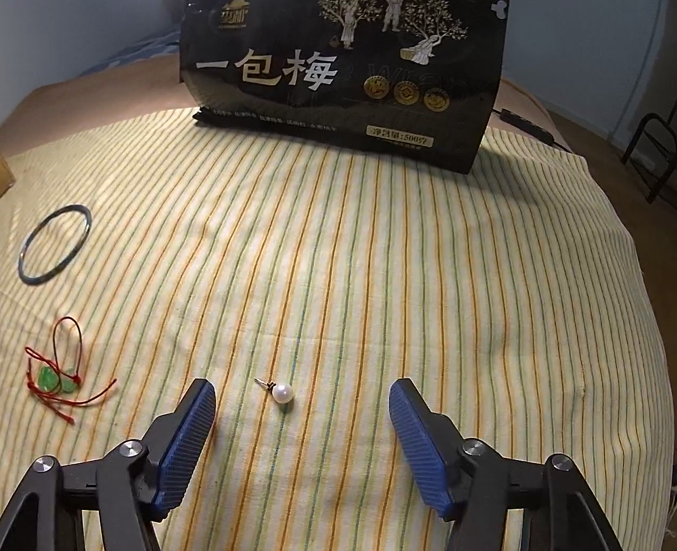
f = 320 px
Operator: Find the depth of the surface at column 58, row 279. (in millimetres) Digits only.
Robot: 145
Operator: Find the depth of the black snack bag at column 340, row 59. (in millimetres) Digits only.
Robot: 184
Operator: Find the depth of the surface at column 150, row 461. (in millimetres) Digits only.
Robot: 62
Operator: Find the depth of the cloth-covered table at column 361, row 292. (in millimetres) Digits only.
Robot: 154
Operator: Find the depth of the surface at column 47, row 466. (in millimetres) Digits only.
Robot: 47
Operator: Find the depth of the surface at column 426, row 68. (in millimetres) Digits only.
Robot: 172
